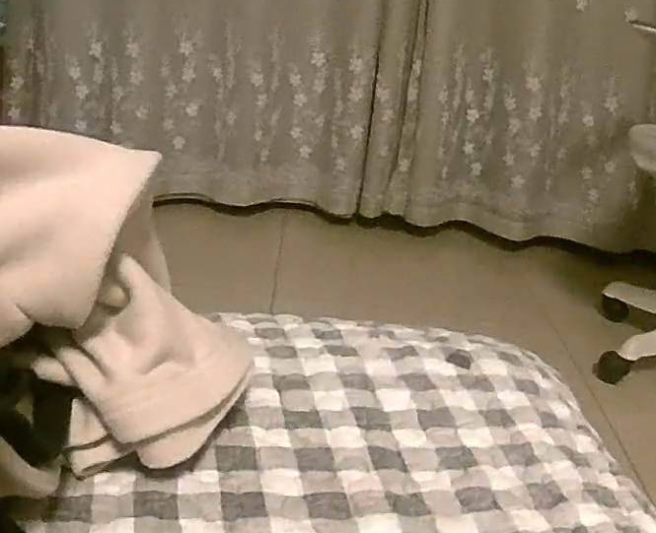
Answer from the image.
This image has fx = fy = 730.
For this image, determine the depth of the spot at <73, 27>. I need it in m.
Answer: 1.71
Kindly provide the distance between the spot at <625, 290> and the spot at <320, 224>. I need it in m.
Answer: 0.78
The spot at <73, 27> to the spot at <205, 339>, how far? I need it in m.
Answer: 1.65
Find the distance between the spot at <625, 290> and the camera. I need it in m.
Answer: 1.56
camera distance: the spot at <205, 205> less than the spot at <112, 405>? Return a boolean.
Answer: False
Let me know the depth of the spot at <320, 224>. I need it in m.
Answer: 1.89
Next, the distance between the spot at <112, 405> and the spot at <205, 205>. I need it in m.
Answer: 1.68
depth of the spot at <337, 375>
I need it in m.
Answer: 0.38
